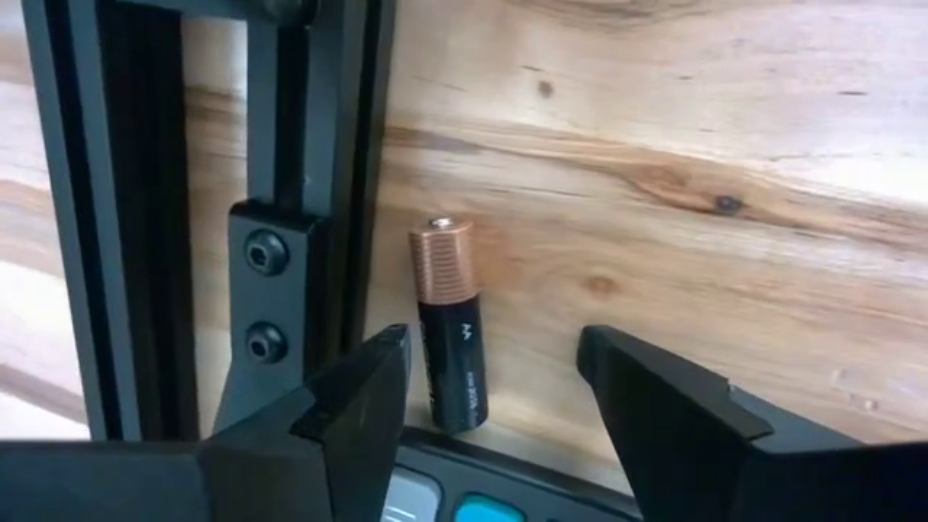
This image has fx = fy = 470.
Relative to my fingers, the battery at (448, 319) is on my left.
